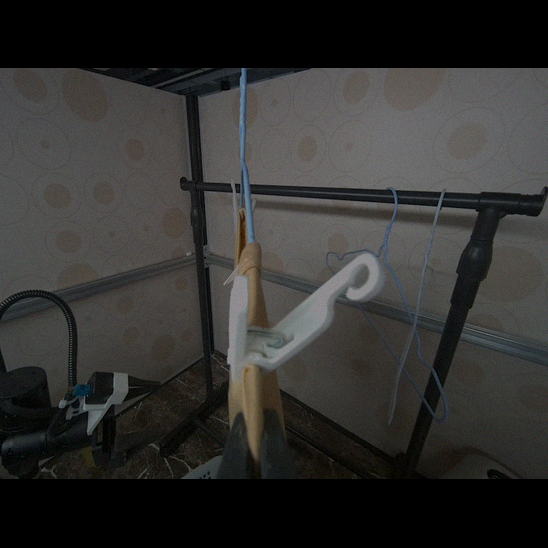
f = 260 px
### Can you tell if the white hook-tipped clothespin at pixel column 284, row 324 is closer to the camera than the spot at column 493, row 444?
Yes.

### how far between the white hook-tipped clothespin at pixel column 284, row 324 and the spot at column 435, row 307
0.639 meters.

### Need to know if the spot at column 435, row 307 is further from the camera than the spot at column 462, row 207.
Yes.

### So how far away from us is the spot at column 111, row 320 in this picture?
0.793 meters.

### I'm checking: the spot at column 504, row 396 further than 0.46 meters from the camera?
Yes.

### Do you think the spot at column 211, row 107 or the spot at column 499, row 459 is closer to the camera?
The spot at column 499, row 459.

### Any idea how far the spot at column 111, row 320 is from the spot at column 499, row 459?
1.092 meters.

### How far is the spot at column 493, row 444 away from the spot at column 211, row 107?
1.150 meters.

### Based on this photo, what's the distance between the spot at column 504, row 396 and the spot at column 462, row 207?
0.475 meters.

